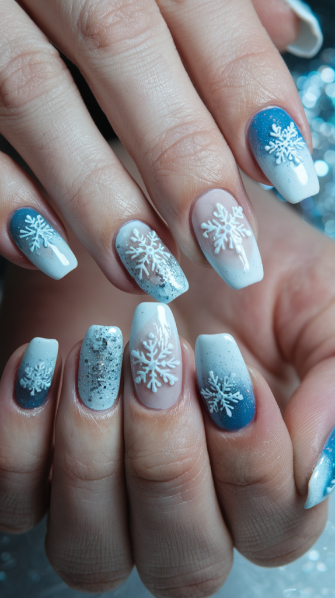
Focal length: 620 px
Operator: Planning a pinch grasp: is the blue gradient nail located at (224, 381) narrower than the 0.9 in finger gap?
Options: No | Yes
Robot: Yes
Operator: Guess how far the snowflake with six arms located at (156, 361) is from the lens.
Options: 9 in | 31 in | 16 in | 4 in
Robot: 4 in
